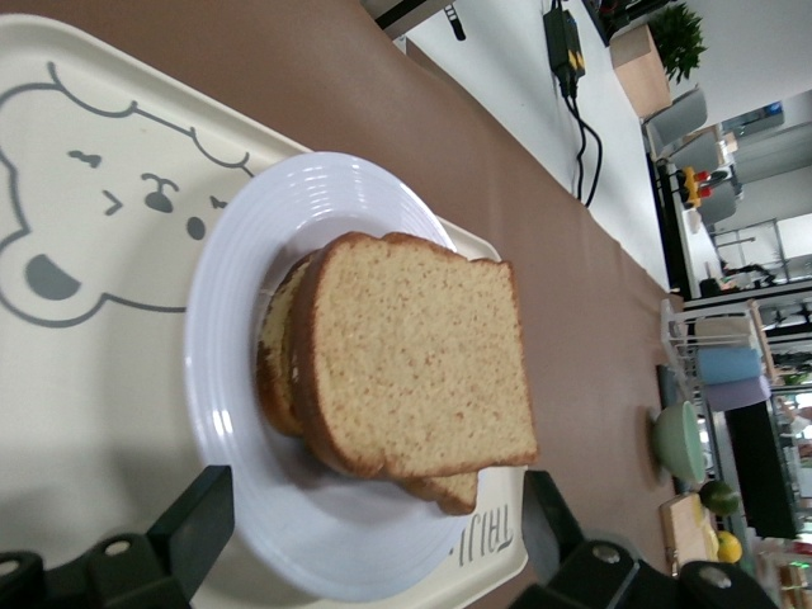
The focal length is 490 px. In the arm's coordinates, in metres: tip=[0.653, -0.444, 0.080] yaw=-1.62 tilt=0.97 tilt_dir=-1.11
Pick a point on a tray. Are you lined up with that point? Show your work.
Tray: at (124, 164)
Going straight down, the gripper lands at: (274, 494)
Gap right in the picture ≈ -0.069 m
Gap up in the picture ≈ 0.129 m
Picture right, in the arm's axes = (cos(yaw), sin(yaw)) = (cos(-1.62), sin(-1.62)) = (-0.049, -0.999)
Picture up, in the arm's axes = (-sin(yaw), cos(yaw)) = (0.999, -0.049)
Move = gap right · picture right + gap up · picture up = -0.069 · (-0.049, -0.999) + 0.129 · (0.999, -0.049) = (0.132, 0.063) m
New position = tip + move = (0.653, -0.444) + (0.132, 0.063) = (0.785, -0.381) m
Distance to move = √(0.132² + 0.063²) = 0.146 m
Lined up (within 0.02 m)? 0.146 ≥ 0.02, so no
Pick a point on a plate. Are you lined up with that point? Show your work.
Plate: at (345, 538)
Going straight down, the gripper lands at: (274, 494)
Gap right in the picture ≈ 0.041 m
Gap up in the picture ≈ -0.020 m
Picture right, in the arm's axes = (cos(yaw), sin(yaw)) = (cos(-1.62), sin(-1.62)) = (-0.049, -0.999)
Picture up, in the arm's axes = (-sin(yaw), cos(yaw)) = (0.999, -0.049)
Move = gap right · picture right + gap up · picture up = 0.041 · (-0.049, -0.999) + (-0.020) · (0.999, -0.049) = (-0.022, -0.040) m
New position = tip + move = (0.653, -0.444) + (-0.022, -0.040) = (0.631, -0.484) m
Distance to move = √((-0.022)² + (-0.040)²) = 0.046 m
Lined up (within 0.02 m)? 0.046 ≥ 0.02, so no
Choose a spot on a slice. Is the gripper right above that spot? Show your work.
Slice: at (410, 383)
Going straight down, the gripper lands at: (274, 494)
Gap right in the picture ≈ 0.037 m
Gap up in the picture ≈ 0.045 m
Picture right, in the arm's axes = (cos(yaw), sin(yaw)) = (cos(-1.62), sin(-1.62)) = (-0.049, -0.999)
Picture up, in the arm's axes = (-sin(yaw), cos(yaw)) = (0.999, -0.049)
Move = gap right · picture right + gap up · picture up = 0.037 · (-0.049, -0.999) + 0.045 · (0.999, -0.049) = (0.043, -0.039) m
New position = tip + move = (0.653, -0.444) + (0.043, -0.039) = (0.696, -0.483) m
Distance to move = √(0.043² + (-0.039)²) = 0.058 m
Lined up (within 0.02 m)? 0.058 ≥ 0.02, so no
